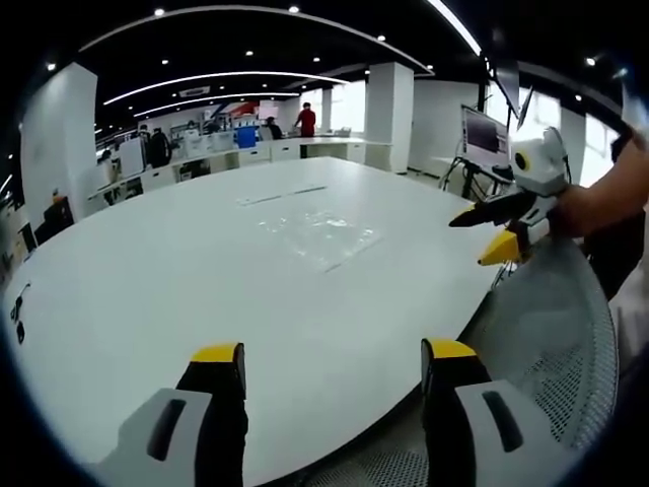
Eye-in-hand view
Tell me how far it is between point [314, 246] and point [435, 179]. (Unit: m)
4.961 m
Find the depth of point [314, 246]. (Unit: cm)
39.1 cm
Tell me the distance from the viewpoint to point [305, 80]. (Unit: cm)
534.2 cm
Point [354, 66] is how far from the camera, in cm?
397.2 cm
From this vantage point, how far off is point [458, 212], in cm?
57.9 cm
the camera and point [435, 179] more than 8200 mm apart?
no
